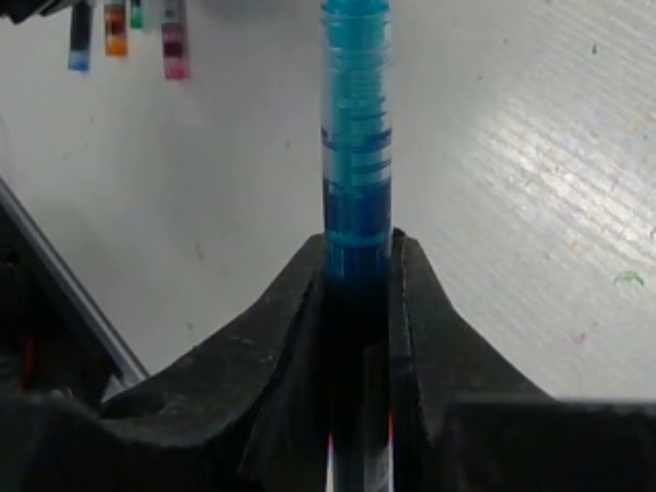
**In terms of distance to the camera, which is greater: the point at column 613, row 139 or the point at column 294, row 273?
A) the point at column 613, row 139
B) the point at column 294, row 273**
A) the point at column 613, row 139

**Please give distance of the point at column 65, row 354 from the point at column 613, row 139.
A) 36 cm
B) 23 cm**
A) 36 cm

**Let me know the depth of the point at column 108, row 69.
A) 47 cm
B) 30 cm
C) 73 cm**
A) 47 cm

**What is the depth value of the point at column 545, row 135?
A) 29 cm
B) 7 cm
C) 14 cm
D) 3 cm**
A) 29 cm

